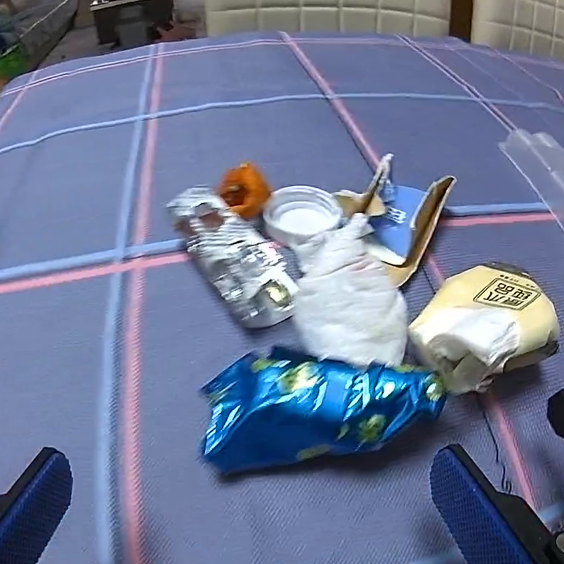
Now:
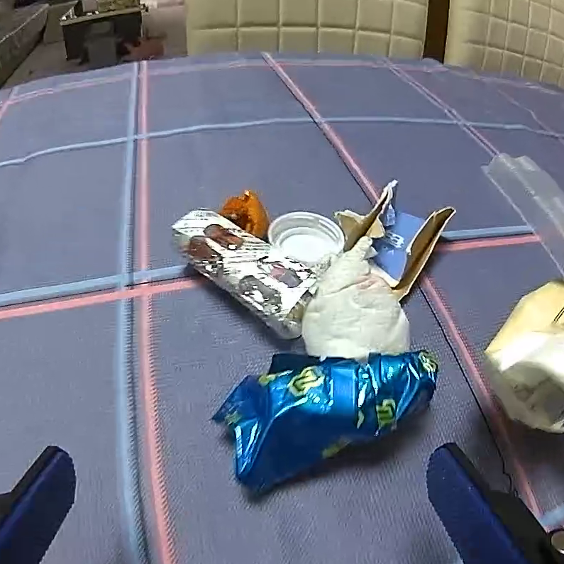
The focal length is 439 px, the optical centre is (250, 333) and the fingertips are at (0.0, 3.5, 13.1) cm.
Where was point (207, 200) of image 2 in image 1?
[209, 176]
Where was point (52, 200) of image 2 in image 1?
[59, 178]
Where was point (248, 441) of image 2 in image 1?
[225, 421]
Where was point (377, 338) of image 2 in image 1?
[372, 322]
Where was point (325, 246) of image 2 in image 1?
[323, 221]
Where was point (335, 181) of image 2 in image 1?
[343, 155]
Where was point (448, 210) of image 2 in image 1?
[448, 179]
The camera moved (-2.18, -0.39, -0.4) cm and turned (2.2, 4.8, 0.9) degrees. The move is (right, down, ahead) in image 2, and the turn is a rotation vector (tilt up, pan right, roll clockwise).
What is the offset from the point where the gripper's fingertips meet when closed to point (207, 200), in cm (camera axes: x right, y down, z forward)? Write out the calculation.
Same point in image 1: (209, 176)
Lens distortion: small
With the camera's turn undone = (209, 176) rotated by (-2.2, -4.8, -0.9) degrees = (170, 194)
Shift in x = 170 - 207 = -37 px
Pixels from centre = 170 - 250 = -80 px
Depth = (focal length × move right - pixels from centre × move ahead) / shift = (439 × (-2.18) - (-80) × (-0.4)) / (-37) = (-957.02 - 32) / (-37) = -989.02 / (-37) = 26.7 cm
Right of the camera ≈ -2.7 cm
Down from the camera ≈ -8.4 cm
Offset = (right, down, depth) - fingertips = (-2.7, -8.4, 26.7) - (0.0, 3.5, 13.1) = (-2.7, -11.9, 13.6) cm
If I closed now, would that point be between the fingertips? no
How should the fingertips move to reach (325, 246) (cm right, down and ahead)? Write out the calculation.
Same point in image 1: (323, 221)
Lens distortion: small
With the camera's turn undone = (323, 221) rotated by (-2.2, -4.8, -0.9) degrees = (284, 239)
Shift in x = 284 - 325 = -41 px
Pixels from centre = 284 - 250 = 34 px
Depth = (focal length × move right - pixels from centre × move ahead) / shift = (439 × (-2.18) - 34 × (-0.4)) / (-41) = (-957.02 - (-13.6)) / (-41) = -943.42 / (-41) = 23.0 cm
Right of the camera ≈ 4.0 cm
Down from the camera ≈ -4.7 cm
Offset = (right, down, depth) - fingertips = (4.0, -4.7, 23.0) - (0.0, 3.5, 13.1) = (4.0, -8.2, 9.9) cm
If I closed now, would that point be between the fingertips? no
